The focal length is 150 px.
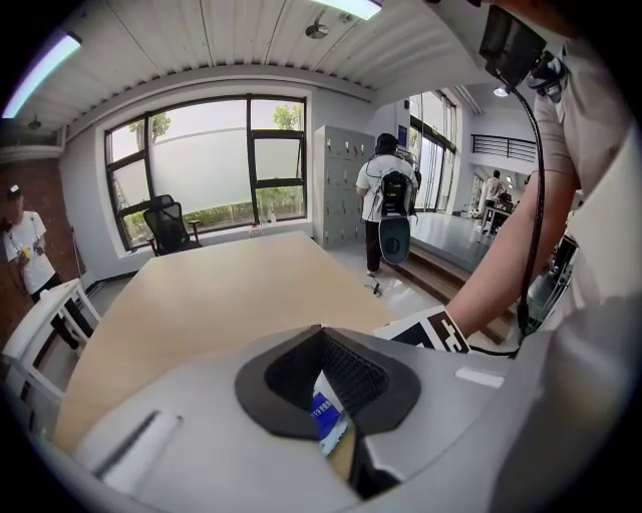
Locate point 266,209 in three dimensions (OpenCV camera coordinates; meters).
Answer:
(-1.070, -0.916, 2.846)

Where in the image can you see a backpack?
[386,199]

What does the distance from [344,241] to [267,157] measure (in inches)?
84.91

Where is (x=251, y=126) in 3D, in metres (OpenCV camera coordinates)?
(-1.206, -2.271, 2.035)

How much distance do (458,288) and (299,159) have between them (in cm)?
330.3

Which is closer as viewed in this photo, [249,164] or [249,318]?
[249,318]

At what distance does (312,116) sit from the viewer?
6.926 feet

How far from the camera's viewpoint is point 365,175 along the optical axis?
1.462m

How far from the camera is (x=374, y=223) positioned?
1674 mm

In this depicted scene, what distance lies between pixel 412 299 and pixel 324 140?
2.464 meters

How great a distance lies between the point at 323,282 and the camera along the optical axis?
1.668 feet

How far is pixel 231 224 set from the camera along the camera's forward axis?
2.671 m

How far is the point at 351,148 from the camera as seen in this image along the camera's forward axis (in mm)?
2123

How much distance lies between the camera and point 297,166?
2702mm

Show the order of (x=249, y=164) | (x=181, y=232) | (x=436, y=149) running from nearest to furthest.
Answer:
(x=181, y=232), (x=249, y=164), (x=436, y=149)

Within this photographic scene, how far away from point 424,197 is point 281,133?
519.2 cm

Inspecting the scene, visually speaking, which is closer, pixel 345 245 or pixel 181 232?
pixel 181 232

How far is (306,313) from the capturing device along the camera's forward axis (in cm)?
39.0
